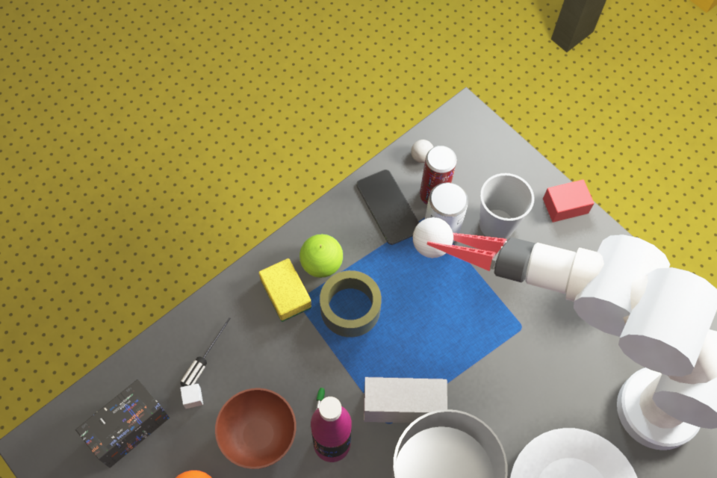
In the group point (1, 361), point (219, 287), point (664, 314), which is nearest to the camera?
point (664, 314)

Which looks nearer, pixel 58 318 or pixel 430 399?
pixel 430 399

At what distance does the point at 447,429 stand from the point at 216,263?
3.896ft

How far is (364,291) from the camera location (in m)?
1.484

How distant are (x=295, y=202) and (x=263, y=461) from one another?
1.242 m

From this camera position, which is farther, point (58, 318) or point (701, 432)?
point (58, 318)

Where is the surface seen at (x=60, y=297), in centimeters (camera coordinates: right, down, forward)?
(-82.3, 16.2, 236.5)

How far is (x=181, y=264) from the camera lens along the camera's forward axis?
241.4 centimetres

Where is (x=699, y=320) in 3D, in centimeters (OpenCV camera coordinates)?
(44.2, 10.5, 111.0)

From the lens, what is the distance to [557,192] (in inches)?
60.58

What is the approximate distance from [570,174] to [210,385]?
1.506 m

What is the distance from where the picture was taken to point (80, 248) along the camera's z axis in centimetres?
243.0

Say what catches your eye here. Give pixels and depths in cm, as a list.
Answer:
- ball (420, 150): 157.4 cm

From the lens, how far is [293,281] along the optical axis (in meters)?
1.461

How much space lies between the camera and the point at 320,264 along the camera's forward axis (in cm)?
145.0

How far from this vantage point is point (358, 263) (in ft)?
4.978

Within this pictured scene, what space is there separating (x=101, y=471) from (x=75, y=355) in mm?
1005

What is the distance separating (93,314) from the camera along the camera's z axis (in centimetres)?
234.5
